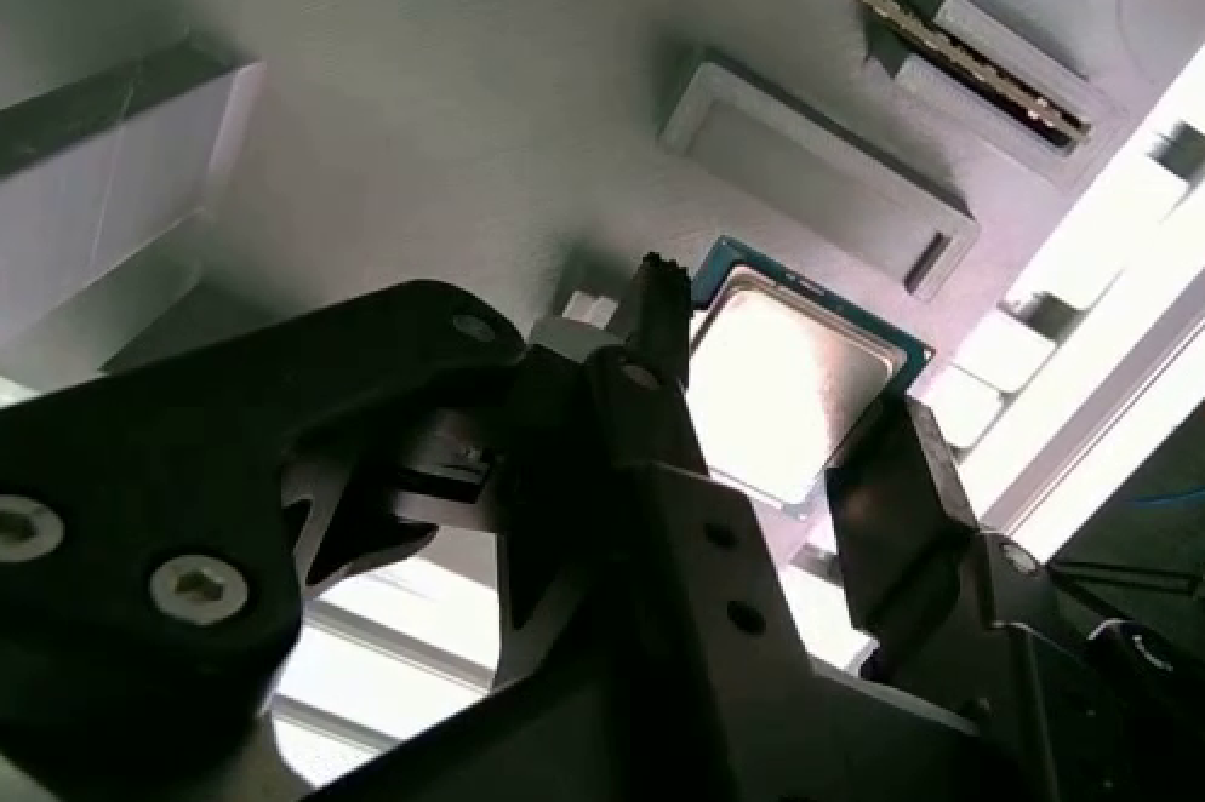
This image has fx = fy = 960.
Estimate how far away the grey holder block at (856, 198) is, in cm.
17.3
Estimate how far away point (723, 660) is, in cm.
7.6
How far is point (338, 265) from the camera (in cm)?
19.1
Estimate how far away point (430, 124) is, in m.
0.176
